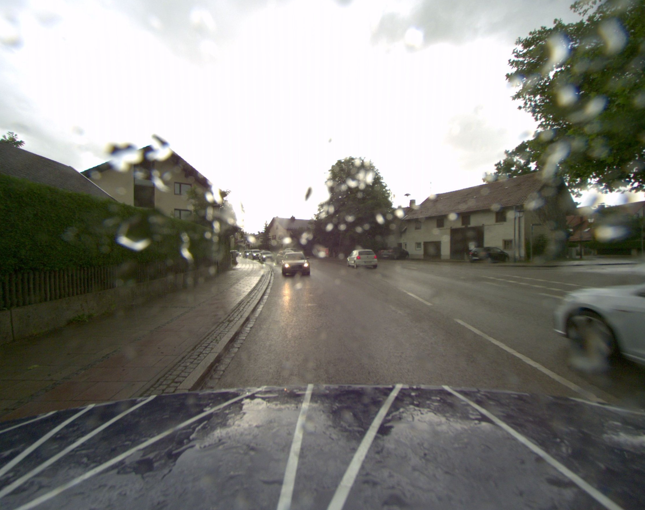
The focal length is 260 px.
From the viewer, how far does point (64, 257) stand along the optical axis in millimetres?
4694

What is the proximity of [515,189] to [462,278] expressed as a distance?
20331mm

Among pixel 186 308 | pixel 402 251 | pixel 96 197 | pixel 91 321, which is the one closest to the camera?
pixel 91 321

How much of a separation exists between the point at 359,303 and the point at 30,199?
7.63 meters

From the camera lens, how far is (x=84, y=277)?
524 centimetres

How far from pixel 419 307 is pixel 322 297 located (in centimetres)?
327

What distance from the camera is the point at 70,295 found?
496 cm

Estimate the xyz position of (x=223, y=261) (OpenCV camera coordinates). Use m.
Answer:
(-6.75, 0.41, 17.59)

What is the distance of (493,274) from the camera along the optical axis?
47.7ft

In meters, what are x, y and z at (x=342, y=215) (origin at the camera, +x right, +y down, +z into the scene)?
(2.59, -5.26, 35.44)

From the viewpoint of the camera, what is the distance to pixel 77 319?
496 cm

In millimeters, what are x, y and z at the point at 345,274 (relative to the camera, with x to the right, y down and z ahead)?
(1437, 1229, 16504)

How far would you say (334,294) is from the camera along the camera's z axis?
9768 mm

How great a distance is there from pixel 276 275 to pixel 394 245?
25.0 metres

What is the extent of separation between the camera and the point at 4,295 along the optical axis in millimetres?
3789

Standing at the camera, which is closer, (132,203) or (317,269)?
(317,269)

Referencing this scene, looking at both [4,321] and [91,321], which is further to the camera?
[91,321]

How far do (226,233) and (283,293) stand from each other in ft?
28.0

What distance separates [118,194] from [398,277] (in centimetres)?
2617

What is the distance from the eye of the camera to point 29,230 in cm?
407

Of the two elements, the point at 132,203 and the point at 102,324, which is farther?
the point at 132,203

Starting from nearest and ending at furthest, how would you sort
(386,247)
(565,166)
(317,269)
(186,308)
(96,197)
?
(186,308)
(96,197)
(565,166)
(317,269)
(386,247)

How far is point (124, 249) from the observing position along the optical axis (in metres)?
6.41
